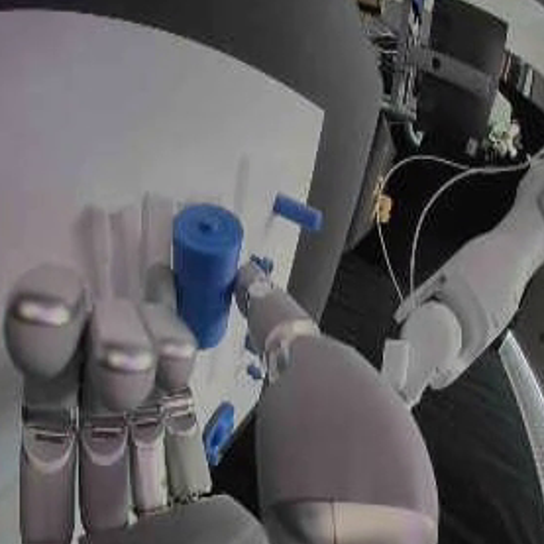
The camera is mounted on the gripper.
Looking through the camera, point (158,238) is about 134 millimetres away.
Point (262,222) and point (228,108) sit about 92 millimetres from each other.
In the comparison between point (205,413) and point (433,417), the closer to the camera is point (205,413).
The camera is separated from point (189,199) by 148 millimetres.
